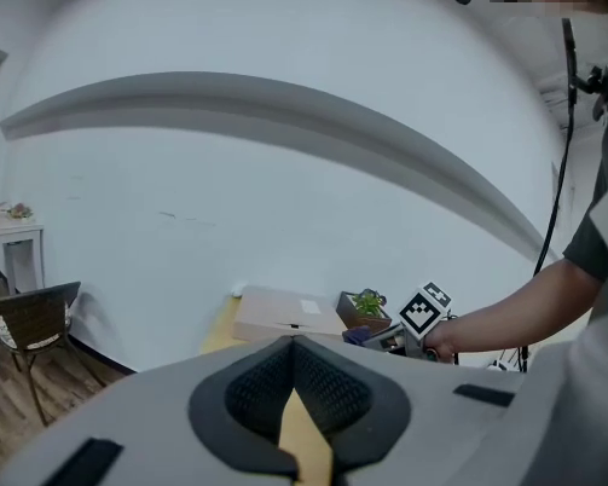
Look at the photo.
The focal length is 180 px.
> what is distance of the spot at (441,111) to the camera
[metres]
0.539
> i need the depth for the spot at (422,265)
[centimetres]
77.2
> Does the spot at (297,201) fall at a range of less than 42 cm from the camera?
no
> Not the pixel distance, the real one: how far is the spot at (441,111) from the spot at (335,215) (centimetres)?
60.7
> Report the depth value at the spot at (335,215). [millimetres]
688
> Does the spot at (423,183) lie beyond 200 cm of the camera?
no
